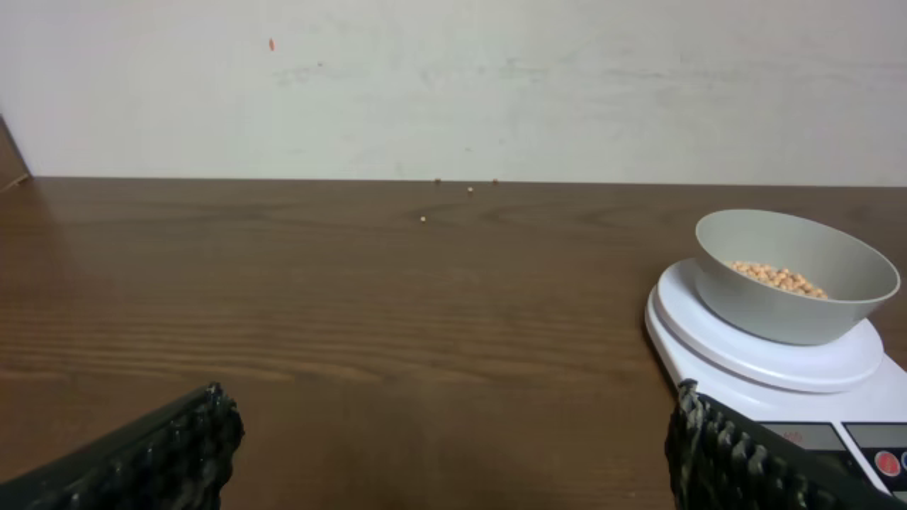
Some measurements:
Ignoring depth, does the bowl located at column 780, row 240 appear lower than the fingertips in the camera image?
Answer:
No.
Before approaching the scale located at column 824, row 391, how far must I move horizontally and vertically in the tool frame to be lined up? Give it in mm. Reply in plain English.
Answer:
Go 223mm to the right and 123mm down.
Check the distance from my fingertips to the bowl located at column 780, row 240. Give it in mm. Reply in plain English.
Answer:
That's about 364mm.
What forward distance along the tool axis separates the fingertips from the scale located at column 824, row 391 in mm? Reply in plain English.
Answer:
It's 141mm.
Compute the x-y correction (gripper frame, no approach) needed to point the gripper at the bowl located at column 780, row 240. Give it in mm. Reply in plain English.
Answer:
Shift 251mm to the right and 73mm down.
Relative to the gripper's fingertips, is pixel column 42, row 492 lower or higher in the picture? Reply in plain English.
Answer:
Pixel column 42, row 492 is lower in the picture.
